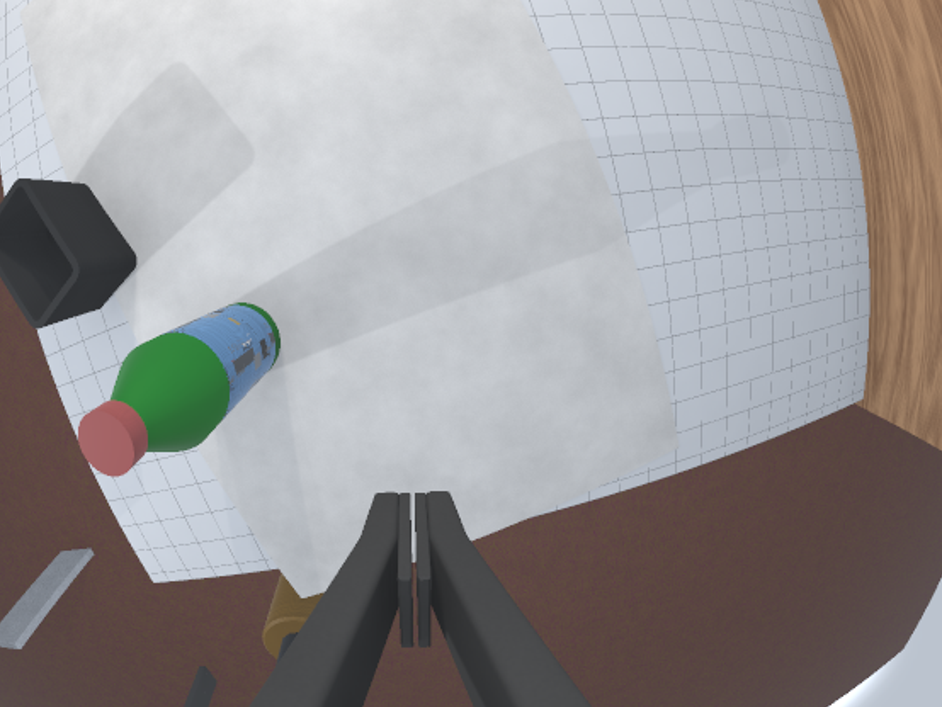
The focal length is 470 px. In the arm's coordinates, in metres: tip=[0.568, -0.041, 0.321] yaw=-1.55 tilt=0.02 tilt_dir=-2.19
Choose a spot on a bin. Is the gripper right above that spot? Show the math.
Bin: pixel (41, 259)
Going straight down, the gripper lands at: (404, 327)
Offset right in the picture ≈ -0.300 m
Offset up in the picture ≈ 0.083 m
Picture right, in the arm's axes = (cos(yaw), sin(yaw)) = (cos(-1.55), sin(-1.55)) = (0.021, -1.000)
Picture up, in the arm's axes = (-sin(yaw), cos(yaw)) = (1.000, 0.021)
Move = offset right * picture right + offset up * picture up = -0.300 * (0.021, -1.000) + 0.083 * (1.000, 0.021) = (0.077, 0.302) m
New position = tip + move = (0.568, -0.041) + (0.077, 0.302) = (0.645, 0.261) m
Distance to move = sqrt(0.077^2 + 0.302^2) = 0.312 m
Lined up (within 0.02 m)? 0.312 >= 0.02, so no
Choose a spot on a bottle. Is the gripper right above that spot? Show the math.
Bottle: pixel (179, 386)
Going straight down, the gripper lands at: (404, 327)
Offset right in the picture ≈ -0.107 m
Offset up in the picture ≈ 0.006 m, ignoring height (the point only appears below the landing spot because of the viewpoint)
Picture right, in the arm's axes = (cos(yaw), sin(yaw)) = (cos(-1.55), sin(-1.55)) = (0.021, -1.000)
Picture up, in the arm's axes = (-sin(yaw), cos(yaw)) = (1.000, 0.021)
Move = offset right * picture right + offset up * picture up = -0.107 * (0.021, -1.000) + 0.006 * (1.000, 0.021) = (0.004, 0.107) m
New position = tip + move = (0.568, -0.041) + (0.004, 0.107) = (0.572, 0.066) m
Distance to move = sqrt(0.004^2 + 0.107^2) = 0.107 m
Lined up (within 0.02 m)? 0.107 >= 0.02, so no
